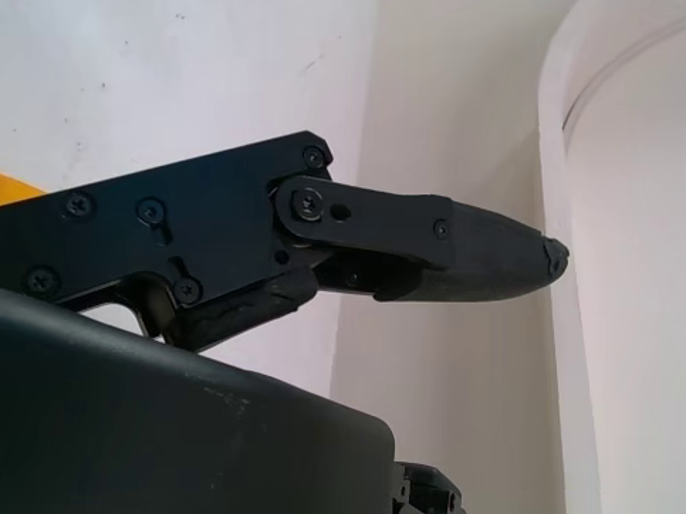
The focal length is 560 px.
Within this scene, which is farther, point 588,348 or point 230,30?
point 588,348

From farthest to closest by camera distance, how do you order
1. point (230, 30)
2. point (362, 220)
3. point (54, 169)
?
point (230, 30)
point (54, 169)
point (362, 220)

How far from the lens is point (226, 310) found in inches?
3.47

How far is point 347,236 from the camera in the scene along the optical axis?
9.5 cm

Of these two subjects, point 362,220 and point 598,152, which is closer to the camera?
point 362,220

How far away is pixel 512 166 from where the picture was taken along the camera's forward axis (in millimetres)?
867

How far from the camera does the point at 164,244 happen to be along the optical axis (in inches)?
3.22

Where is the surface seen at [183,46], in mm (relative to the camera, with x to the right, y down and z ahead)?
(-100, -132, 358)

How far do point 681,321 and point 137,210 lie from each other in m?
0.739

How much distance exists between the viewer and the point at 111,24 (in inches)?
11.53

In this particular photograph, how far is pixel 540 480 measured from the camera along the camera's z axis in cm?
63.1

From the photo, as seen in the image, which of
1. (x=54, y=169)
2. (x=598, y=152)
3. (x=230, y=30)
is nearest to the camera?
(x=54, y=169)

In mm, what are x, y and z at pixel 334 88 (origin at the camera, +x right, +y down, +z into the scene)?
(-10, -194, 657)

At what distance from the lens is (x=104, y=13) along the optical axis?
28.8 cm

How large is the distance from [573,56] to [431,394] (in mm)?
553

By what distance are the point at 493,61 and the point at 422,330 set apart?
478 millimetres

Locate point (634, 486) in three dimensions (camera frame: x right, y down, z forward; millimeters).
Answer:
(322, 253, 596)

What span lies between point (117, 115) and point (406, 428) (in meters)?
0.535

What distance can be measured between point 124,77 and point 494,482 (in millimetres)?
580

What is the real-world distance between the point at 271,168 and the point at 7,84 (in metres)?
0.194

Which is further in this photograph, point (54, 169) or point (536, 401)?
point (536, 401)

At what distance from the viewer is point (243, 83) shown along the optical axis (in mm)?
439

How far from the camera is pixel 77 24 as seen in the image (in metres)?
0.270
